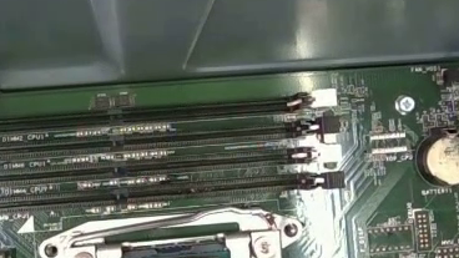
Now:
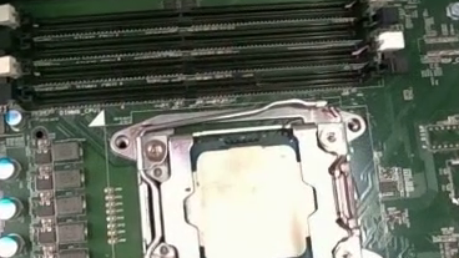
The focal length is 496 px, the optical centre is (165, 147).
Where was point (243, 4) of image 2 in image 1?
[180, 100]
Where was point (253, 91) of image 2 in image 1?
[188, 195]
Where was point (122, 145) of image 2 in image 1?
[51, 253]
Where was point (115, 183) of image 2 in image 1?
out of view
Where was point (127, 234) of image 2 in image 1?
out of view
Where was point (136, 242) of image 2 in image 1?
out of view
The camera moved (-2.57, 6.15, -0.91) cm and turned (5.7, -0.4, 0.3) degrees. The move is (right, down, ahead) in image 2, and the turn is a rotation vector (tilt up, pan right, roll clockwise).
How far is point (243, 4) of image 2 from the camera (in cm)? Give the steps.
Match in image 1: (180, 100)
Lens distortion: small
Corrected for the turn = (180, 100) rotated by (-5.7, 0.4, -0.3) degrees = (183, 149)
Disparity in y = 149 − 4 = 145 px
Pixels from centre = 149 − 147 = 2 px
Depth = (focal length × move down − pixels from centre × move ahead) / disparity = (496 × 6.15 − 2 × (-0.91)) / 145 = (3050.4 − (-1.82)) / 145 = 3052.22 / 145 = 21.0 cm
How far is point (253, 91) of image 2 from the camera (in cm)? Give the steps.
Match in image 1: (188, 195)
Lens distortion: small
Corrected for the turn = (188, 195) rotated by (-5.7, 0.4, -0.3) degrees = (192, 245)
Disparity in y = 245 − 91 = 154 px
Pixels from centre = 245 − 147 = 98 px
Depth = (focal length × move down − pixels from centre × move ahead) / disparity = (496 × 6.15 − 98 × (-0.91)) / 154 = (3050.4 − (-89.18)) / 154 = 3139.58 / 154 = 20.4 cm
